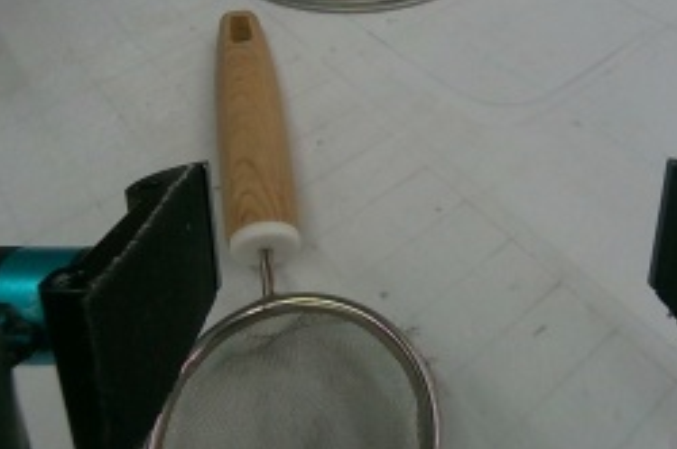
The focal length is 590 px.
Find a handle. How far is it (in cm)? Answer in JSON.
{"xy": [261, 206], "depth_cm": 17.1}
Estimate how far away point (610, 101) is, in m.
0.224
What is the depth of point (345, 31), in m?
0.254
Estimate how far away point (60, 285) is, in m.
0.063
